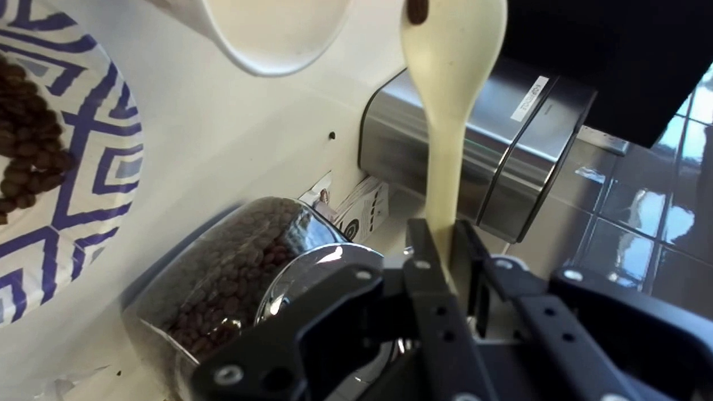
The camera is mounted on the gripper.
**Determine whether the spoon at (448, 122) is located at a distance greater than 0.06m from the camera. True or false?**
true

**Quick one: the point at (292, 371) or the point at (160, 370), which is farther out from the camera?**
The more distant is the point at (160, 370).

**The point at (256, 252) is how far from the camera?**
I'd estimate 0.274m.

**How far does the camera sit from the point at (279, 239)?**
About 0.284m.

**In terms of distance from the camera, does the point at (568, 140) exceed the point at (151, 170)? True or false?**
true

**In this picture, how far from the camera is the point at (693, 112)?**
0.918m.

